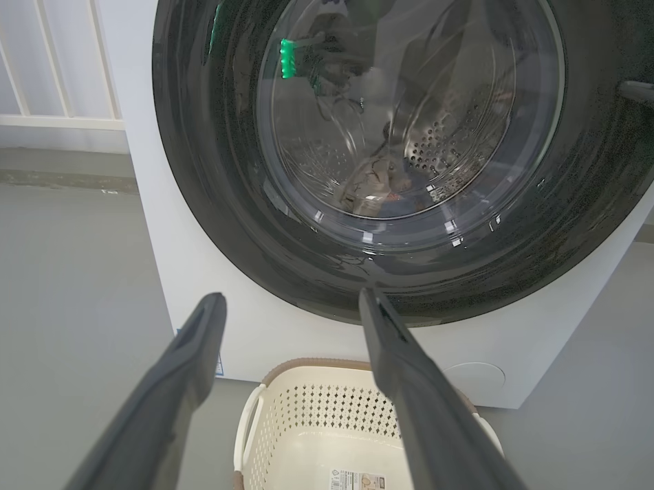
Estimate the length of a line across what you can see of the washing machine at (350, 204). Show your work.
Actual span ~ 54.5 cm
Opposite edges: (142, 204), (653, 204)
Apparent span = 653 - 142 = 511 px
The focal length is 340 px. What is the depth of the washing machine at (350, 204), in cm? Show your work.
Depth = focal length * actual span / apparent span = 340 * 54.5 / 511 = 36.3 cm
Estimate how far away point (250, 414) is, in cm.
38.1
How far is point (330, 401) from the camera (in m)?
0.482
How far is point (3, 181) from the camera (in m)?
1.097
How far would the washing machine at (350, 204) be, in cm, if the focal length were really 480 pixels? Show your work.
Depth = focal length * actual span / apparent span = 480 * 54.5 / 511 = 51.2 cm
